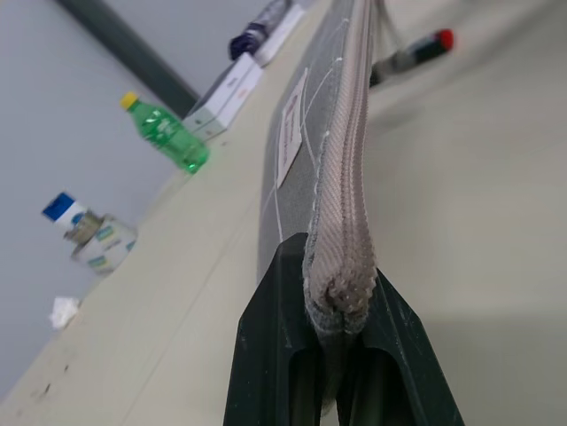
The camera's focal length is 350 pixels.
What's the camera depth reading for the point at <135, 110>? [centimetres] Just the number. Answer: 54.1
How far back from the lens is the point at <141, 120>? [centimetres] Just the number. Answer: 54.1
Depth to the point at <286, 27>, please. [centimetres] Just the number. Answer: 75.3
